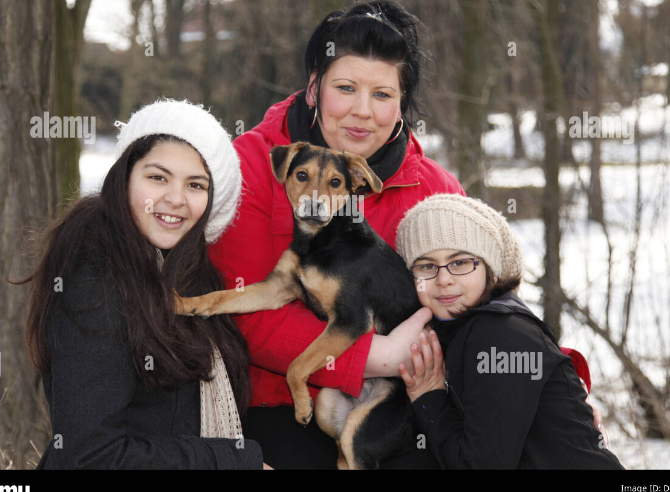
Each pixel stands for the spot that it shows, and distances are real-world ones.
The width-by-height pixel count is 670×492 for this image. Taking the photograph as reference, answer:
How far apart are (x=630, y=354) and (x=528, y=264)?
4414mm

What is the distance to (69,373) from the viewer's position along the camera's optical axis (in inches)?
84.5

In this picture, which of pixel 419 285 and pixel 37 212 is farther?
pixel 37 212

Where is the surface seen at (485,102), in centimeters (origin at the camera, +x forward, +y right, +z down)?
(832, 176, -168)

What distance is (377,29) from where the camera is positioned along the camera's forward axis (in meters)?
3.16

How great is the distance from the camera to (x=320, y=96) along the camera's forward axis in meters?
3.27

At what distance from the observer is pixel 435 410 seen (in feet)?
8.97

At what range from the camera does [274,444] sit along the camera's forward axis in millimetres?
2908

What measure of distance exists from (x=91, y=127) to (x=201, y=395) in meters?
3.21

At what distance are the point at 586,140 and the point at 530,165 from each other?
29.6 inches

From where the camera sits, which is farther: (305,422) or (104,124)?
(104,124)

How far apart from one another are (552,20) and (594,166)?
232 cm

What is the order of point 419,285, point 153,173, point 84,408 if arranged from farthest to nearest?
point 419,285 > point 153,173 > point 84,408

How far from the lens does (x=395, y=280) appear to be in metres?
3.14

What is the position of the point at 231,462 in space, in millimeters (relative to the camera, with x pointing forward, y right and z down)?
(2342, -339, 710)

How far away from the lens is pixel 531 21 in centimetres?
1261

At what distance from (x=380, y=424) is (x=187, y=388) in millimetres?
862

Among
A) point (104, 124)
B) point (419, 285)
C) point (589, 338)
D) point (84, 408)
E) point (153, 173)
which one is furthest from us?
point (104, 124)

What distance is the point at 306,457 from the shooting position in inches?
115

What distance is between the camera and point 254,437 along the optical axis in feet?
9.61

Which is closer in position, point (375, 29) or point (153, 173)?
point (153, 173)

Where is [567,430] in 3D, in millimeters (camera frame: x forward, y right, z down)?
(2540, 824, 653)

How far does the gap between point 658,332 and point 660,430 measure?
3.17ft
